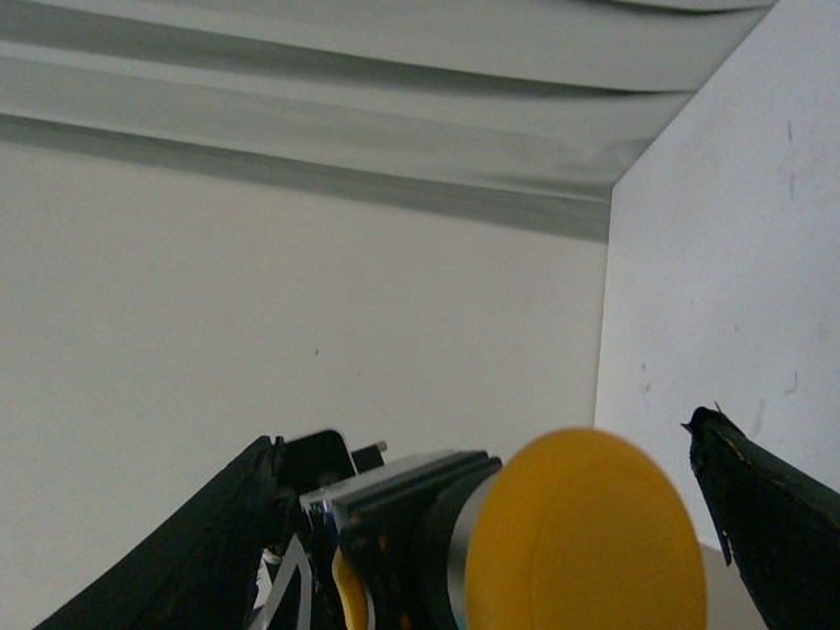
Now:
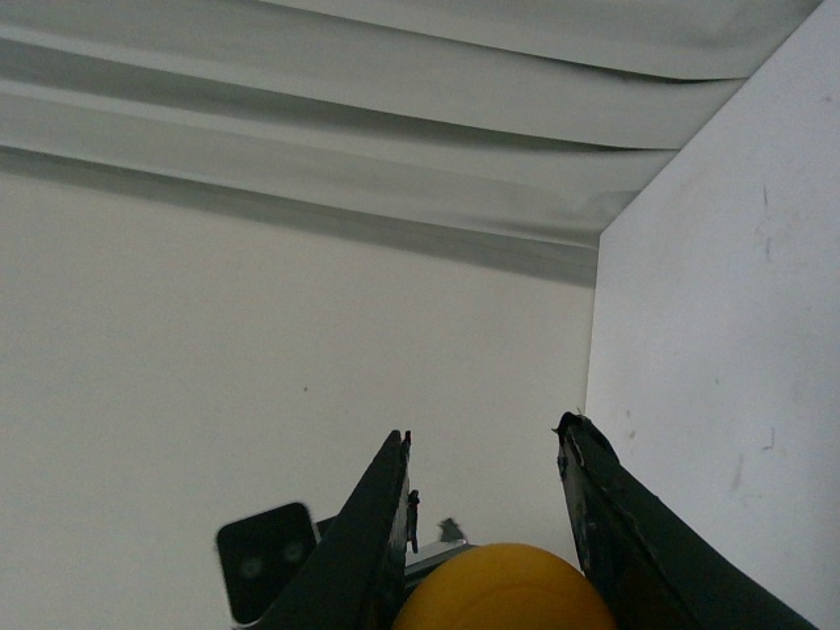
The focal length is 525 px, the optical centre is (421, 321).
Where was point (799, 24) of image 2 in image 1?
out of view
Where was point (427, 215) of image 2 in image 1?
[434, 172]
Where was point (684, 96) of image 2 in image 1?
[703, 30]
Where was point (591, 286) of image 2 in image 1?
[603, 240]
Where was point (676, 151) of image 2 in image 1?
[693, 92]
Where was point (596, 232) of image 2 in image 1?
[608, 185]
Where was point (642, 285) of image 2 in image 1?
[657, 235]
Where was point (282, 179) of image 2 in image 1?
[285, 138]
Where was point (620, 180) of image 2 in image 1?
[633, 127]
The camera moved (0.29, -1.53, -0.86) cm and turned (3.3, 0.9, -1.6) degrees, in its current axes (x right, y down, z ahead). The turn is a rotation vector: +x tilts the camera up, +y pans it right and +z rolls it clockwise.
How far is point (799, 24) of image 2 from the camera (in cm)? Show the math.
In image 1: out of view, so can't triangulate
Depth ≈ 44.4 cm
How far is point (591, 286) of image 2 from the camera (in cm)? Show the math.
In image 1: (603, 240)
Lens distortion: small
With the camera's turn undone = (603, 240) rotated by (-3.3, -0.9, 1.6) degrees = (594, 276)
Shift in y = 276 - 286 = -10 px
Pixels from centre = 276 - 321 = -45 px
Depth = (focal length × move down - pixels from centre × move ahead) / shift = (525 × (-1.53) - (-45) × (-0.86)) / (-10) = (-803.25 - 38.7) / (-10) = -841.95 / (-10) = 84.2 cm
